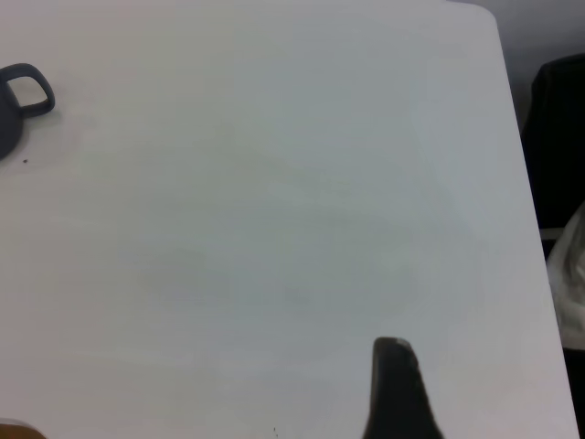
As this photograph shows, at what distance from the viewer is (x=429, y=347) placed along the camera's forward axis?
46.9cm

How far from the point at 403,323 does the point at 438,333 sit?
1.18 inches

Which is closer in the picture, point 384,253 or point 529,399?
point 529,399

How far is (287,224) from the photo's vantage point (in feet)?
1.707

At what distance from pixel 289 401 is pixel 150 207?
0.218 m

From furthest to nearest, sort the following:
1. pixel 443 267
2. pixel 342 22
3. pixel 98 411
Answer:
pixel 342 22, pixel 443 267, pixel 98 411

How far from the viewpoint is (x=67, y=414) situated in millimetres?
425

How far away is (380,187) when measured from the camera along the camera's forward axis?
0.548m

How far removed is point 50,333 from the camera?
0.455 metres

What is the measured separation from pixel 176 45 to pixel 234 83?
85 millimetres

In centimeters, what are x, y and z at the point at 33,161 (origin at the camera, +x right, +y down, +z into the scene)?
(-24.4, -6.0, 53.8)

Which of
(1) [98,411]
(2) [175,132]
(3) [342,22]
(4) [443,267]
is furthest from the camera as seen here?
(3) [342,22]

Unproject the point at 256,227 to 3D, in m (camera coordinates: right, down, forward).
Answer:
(-0.029, 0.003, 0.517)

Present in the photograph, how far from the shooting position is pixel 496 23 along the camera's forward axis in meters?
0.736

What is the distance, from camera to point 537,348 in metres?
0.475

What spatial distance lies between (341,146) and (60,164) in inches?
10.85

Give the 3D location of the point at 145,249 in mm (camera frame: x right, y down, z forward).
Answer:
(-127, 22, 498)

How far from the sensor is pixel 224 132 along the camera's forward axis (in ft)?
1.871

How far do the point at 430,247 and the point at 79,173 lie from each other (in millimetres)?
340

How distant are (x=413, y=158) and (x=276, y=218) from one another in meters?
0.159

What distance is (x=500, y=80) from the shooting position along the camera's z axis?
2.079ft

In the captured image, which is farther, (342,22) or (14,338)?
(342,22)

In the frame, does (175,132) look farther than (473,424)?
Yes
